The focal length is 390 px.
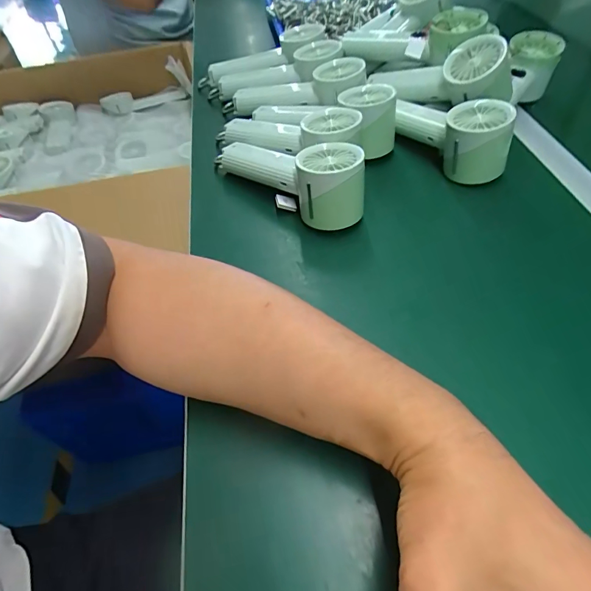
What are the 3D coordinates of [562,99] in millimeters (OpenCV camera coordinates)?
(609, -447, 883)

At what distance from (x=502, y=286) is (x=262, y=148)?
0.922 ft

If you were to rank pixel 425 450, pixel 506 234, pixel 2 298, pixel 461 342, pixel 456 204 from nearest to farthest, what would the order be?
pixel 425 450 < pixel 2 298 < pixel 461 342 < pixel 506 234 < pixel 456 204

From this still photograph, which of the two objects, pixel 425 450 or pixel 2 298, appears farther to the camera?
pixel 2 298

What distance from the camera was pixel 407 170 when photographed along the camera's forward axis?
1.440ft

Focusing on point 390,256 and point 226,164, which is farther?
point 226,164

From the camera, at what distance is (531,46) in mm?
498

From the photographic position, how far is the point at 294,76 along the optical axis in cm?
51.8

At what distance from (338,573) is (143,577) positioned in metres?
0.258

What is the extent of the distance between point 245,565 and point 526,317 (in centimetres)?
28.1

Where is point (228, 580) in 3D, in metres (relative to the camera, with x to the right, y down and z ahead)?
(-0.038, 0.162, 0.220)

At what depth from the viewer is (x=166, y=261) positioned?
26.9 centimetres

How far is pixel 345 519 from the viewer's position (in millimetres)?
230

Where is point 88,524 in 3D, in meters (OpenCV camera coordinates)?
(-0.210, 0.232, 0.391)

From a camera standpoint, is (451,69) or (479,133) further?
(451,69)

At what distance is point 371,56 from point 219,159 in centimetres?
25.4

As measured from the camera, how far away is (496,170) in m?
0.405

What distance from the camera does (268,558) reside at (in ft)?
0.738

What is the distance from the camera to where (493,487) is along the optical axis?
6.47 inches

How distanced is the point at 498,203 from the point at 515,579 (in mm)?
338

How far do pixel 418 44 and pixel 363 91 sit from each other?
12.7 cm

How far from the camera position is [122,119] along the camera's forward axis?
80.0cm

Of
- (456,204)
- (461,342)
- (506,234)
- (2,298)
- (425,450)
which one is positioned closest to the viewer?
(425,450)
